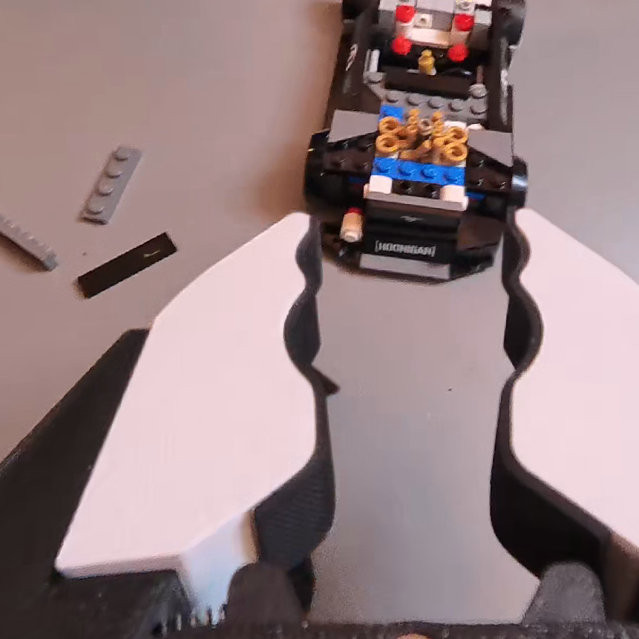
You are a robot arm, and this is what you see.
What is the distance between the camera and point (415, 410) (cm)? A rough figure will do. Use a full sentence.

The camera is separated from point (415, 410) by 20 cm.

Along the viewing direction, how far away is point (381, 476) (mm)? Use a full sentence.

Along the camera's viewing axis, point (381, 476) is 188 mm out.

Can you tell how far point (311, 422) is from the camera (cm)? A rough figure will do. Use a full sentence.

From the lens, point (311, 422) is about 8 cm away.

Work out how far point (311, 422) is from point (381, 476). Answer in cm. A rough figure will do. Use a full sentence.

A straight line from point (311, 422) to point (381, 476) would be 12 cm long.

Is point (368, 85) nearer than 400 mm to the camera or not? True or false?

true

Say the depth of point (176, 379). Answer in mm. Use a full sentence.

The distance between the lens and point (176, 379) is 89 mm.

